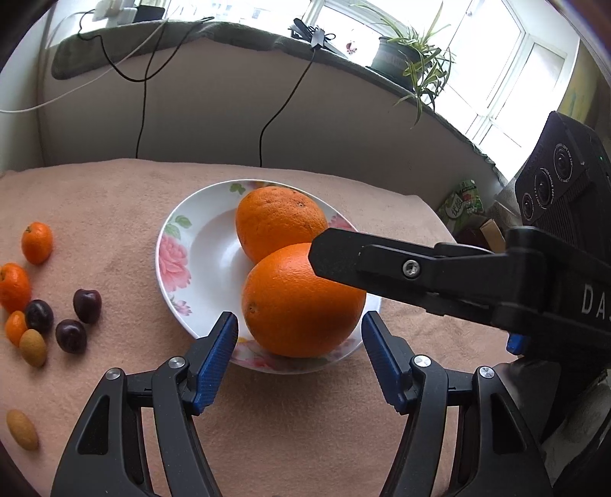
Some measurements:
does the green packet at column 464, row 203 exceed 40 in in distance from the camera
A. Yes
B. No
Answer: B.
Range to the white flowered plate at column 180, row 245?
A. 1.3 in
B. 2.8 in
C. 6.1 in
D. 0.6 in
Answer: C.
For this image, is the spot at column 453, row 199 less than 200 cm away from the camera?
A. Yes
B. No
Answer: A.
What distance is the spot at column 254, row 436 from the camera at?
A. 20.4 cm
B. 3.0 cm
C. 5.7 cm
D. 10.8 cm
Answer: D.
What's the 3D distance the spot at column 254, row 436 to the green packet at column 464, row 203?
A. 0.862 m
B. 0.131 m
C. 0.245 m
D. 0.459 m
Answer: A.
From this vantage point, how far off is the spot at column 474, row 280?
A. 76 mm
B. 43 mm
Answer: B.
